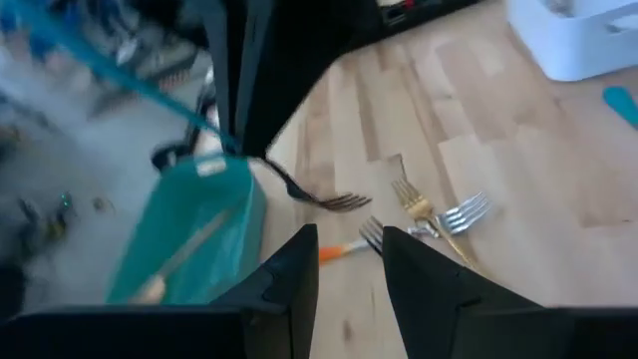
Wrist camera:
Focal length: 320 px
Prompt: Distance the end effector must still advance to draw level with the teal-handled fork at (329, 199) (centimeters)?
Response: About 27.3 centimeters.

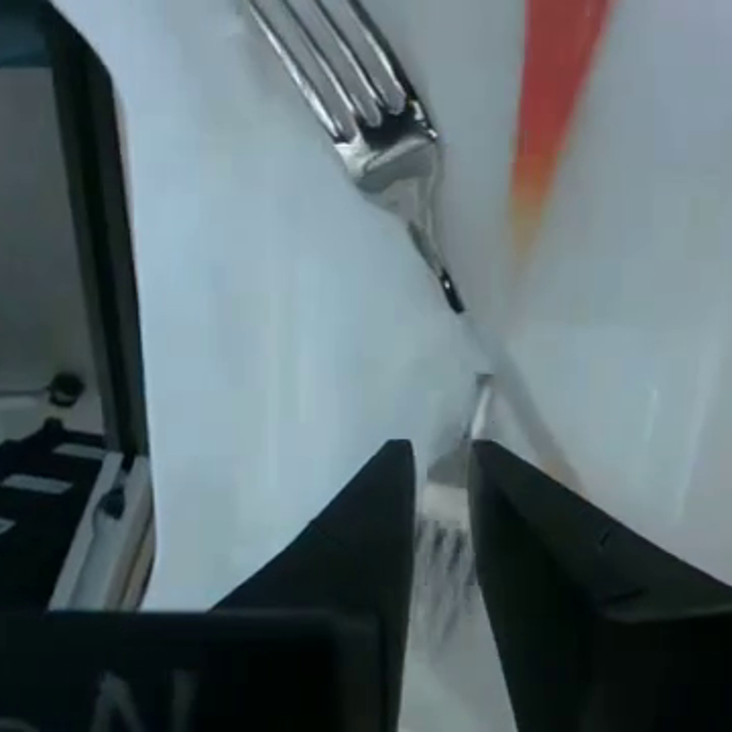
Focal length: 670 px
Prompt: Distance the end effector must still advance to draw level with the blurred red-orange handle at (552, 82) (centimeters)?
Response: About 7.3 centimeters.

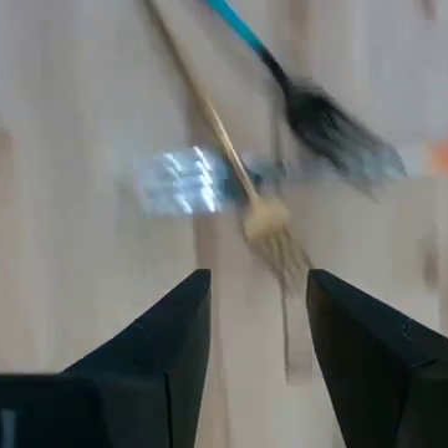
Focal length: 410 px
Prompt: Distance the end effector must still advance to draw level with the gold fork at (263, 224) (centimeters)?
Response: About 10.4 centimeters.

